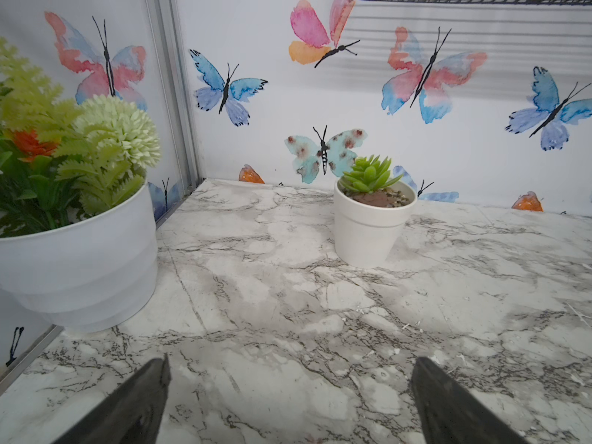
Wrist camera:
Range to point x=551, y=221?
441 mm.
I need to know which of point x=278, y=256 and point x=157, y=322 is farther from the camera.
Point x=278, y=256.
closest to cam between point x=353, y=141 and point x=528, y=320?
Point x=528, y=320.
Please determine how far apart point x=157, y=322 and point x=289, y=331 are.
128 mm.
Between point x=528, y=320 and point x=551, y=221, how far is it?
276 mm.
